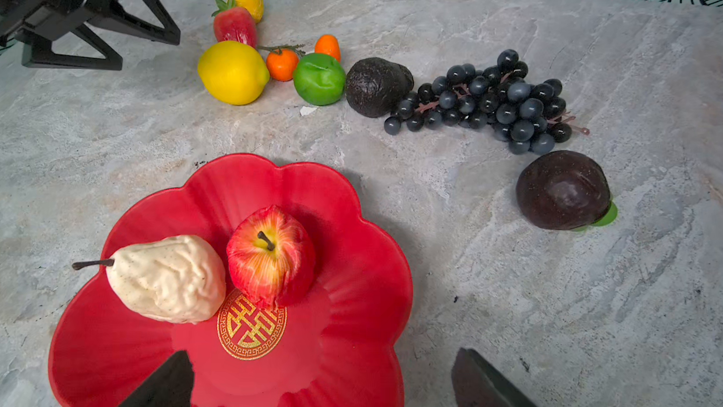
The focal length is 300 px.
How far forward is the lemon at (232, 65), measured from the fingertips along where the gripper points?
Estimated 30.6 cm.
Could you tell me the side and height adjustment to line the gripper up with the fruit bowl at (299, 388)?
You'd go 1.5 cm to the left and 13.3 cm down.
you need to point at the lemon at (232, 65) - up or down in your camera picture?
That's a move up.
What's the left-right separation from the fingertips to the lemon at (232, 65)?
About 9.9 cm to the left, I think.
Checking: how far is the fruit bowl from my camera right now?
The camera is 22.2 cm from the fruit bowl.
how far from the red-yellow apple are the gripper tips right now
roughly 12.3 cm
